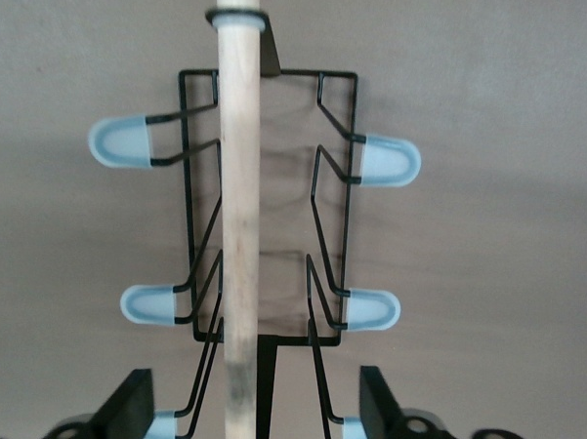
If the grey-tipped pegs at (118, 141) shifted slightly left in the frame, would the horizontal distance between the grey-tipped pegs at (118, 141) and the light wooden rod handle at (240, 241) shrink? No.
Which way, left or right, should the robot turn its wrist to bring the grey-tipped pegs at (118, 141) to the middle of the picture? Left.
